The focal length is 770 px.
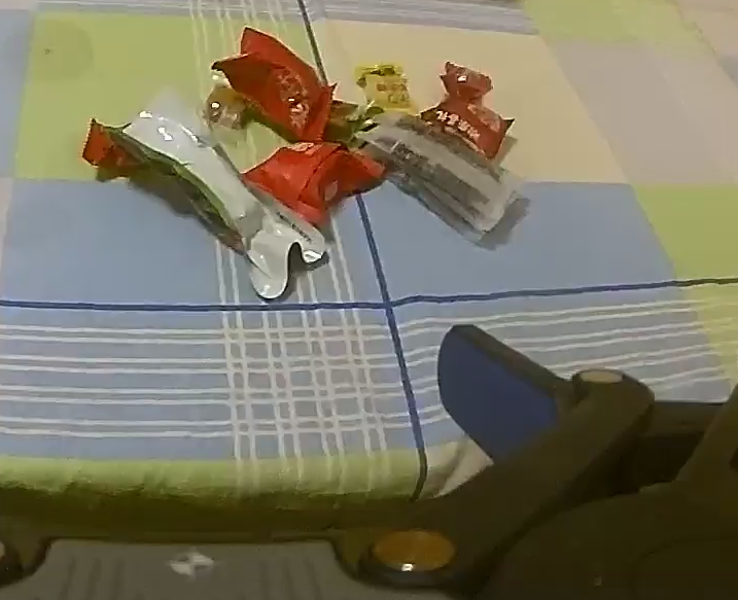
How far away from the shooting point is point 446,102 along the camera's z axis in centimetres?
43.9

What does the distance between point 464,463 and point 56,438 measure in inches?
6.71

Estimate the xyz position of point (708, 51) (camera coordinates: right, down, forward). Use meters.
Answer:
(0.296, -0.188, 0.581)

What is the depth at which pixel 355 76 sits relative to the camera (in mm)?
456

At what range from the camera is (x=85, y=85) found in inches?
15.61

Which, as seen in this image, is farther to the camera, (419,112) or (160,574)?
(419,112)

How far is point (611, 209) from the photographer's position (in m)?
0.437

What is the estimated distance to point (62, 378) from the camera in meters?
0.296

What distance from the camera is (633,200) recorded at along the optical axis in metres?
0.446

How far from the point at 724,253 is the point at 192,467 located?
0.331 meters

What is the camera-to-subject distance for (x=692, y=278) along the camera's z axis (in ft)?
1.371

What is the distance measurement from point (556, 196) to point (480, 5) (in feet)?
0.623

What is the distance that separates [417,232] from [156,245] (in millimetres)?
131

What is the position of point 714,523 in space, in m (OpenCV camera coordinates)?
(0.035, 0.023, 0.070)

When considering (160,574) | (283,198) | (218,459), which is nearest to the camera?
(160,574)

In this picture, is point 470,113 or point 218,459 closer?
point 218,459

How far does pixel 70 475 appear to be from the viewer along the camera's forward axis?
0.275 m

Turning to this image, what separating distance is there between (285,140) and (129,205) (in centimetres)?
10.0

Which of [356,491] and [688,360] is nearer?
[356,491]

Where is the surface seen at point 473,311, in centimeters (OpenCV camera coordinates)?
(5.1, 0.6, 37.1)

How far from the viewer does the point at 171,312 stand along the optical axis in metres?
0.328

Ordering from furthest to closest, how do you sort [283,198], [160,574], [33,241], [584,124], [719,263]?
[584,124]
[719,263]
[283,198]
[33,241]
[160,574]

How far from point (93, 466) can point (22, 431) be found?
0.103 feet
